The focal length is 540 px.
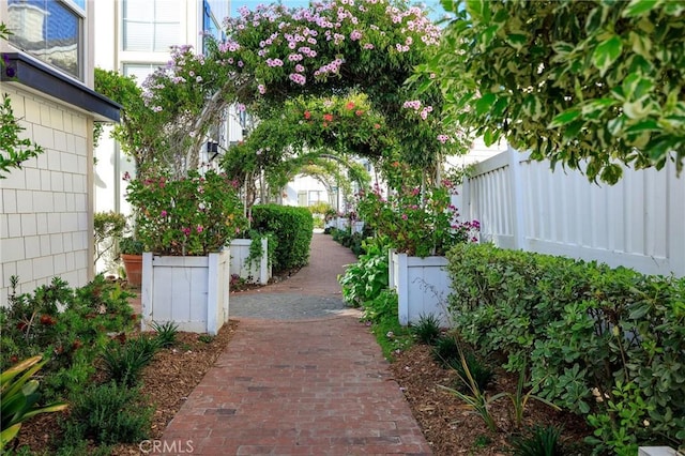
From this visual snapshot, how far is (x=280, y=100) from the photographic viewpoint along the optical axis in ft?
25.7

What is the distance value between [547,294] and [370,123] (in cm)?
722

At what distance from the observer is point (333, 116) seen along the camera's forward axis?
10.1 meters

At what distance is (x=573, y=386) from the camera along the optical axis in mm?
2863

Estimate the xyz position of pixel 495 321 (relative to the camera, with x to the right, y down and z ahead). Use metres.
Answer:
(1.18, 0.72, 4.16)

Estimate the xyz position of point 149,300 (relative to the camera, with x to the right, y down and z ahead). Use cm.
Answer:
(-226, 85, 629)

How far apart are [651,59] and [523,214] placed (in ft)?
13.2

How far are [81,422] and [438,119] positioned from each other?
5.58 m

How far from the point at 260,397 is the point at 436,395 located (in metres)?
1.39

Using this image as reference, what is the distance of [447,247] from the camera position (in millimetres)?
6723

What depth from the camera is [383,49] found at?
6.94 metres

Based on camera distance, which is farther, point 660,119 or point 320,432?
point 320,432

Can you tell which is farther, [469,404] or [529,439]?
[469,404]

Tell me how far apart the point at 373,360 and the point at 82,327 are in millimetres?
2838

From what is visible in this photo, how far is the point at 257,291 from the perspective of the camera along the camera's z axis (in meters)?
10.7

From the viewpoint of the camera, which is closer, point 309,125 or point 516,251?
point 516,251

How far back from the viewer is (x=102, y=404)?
334 centimetres

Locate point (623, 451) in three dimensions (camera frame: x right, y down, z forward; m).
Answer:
(1.29, 1.03, 2.47)

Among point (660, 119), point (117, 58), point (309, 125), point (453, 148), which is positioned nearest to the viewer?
point (660, 119)

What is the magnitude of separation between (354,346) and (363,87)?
363 cm

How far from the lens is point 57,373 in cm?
345

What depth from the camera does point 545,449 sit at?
109 inches

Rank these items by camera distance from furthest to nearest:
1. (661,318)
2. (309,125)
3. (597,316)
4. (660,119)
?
(309,125)
(597,316)
(661,318)
(660,119)
